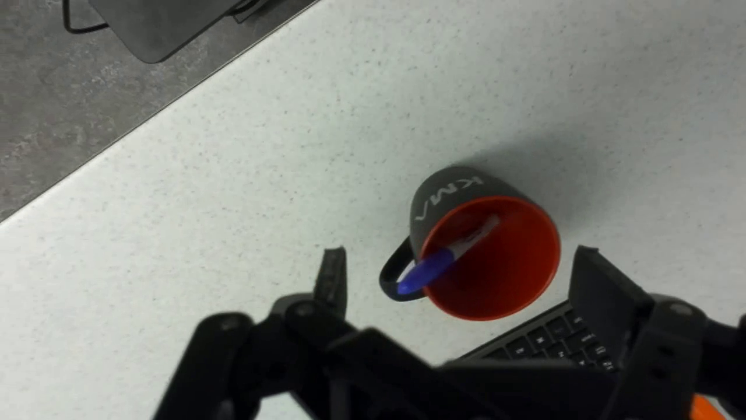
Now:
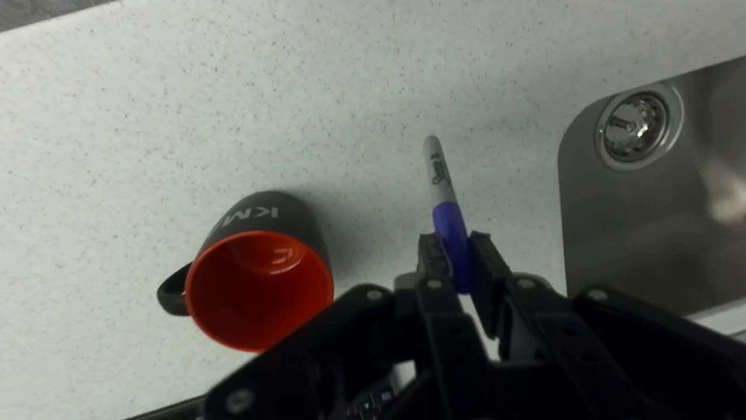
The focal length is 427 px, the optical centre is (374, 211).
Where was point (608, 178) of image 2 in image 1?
out of view
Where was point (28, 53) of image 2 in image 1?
[222, 97]
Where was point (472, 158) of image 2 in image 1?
[651, 78]
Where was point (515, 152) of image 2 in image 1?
[700, 57]
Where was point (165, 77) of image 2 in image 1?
[336, 84]
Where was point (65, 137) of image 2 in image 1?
[262, 165]
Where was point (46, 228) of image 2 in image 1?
[259, 252]
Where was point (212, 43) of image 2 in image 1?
[372, 38]
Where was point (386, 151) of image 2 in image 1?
[556, 97]
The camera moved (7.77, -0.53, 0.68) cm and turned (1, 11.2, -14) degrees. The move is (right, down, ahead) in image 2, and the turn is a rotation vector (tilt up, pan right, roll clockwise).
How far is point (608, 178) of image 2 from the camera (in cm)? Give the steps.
Same point in image 1: out of view, so can't triangulate
Estimated depth ~ 46.1 cm
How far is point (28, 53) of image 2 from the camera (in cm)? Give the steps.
Same point in image 1: (222, 97)
Lens distortion: small
Without the rotation = (222, 97) rotated by (-1, -11.2, 14) degrees = (157, 48)
Shift in x = 157 - 28 = 129 px
Pixels from centre = 157 - 374 = -217 px
Depth = (focal length * move right - pixels from centre * move ahead) / shift = (427 * 7.77 - (-217) * 0.68) / 129 = (3317.79 - (-147.56)) / 129 = 3465.35 / 129 = 26.9 cm
